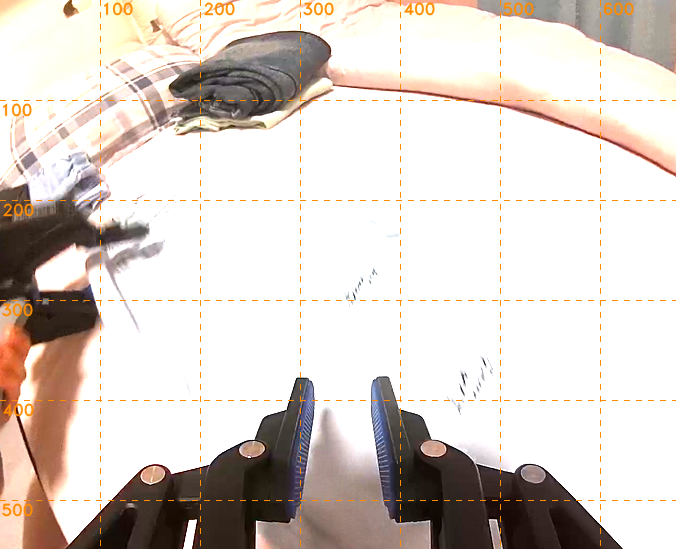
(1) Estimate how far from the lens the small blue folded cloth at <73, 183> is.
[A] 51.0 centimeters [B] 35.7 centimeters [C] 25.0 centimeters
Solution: [B]
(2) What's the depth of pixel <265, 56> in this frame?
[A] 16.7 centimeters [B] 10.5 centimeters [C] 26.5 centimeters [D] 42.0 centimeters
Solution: [D]
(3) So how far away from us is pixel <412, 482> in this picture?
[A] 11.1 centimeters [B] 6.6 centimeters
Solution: [B]
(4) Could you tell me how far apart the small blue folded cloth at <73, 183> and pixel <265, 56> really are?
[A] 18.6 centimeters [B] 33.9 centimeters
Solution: [B]
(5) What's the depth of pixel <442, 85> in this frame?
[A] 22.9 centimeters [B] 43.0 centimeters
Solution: [B]
